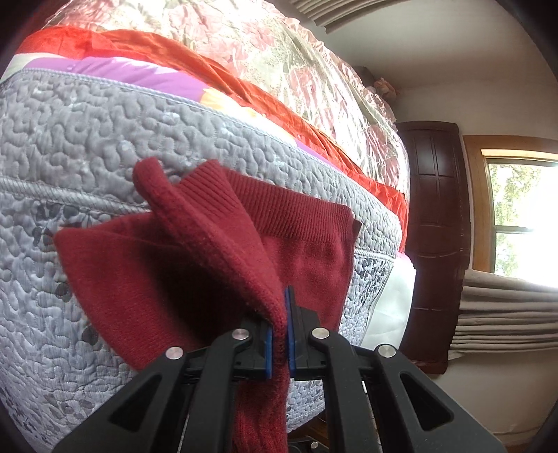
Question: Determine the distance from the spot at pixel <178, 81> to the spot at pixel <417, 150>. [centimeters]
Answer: 156 cm

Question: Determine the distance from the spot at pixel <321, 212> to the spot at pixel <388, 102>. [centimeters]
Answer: 172 cm

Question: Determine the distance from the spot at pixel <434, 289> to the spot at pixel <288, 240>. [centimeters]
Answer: 125 cm

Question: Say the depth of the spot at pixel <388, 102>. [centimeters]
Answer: 137 cm

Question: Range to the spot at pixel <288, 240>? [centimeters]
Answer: 32 cm

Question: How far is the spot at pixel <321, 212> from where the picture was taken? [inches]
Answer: 14 in

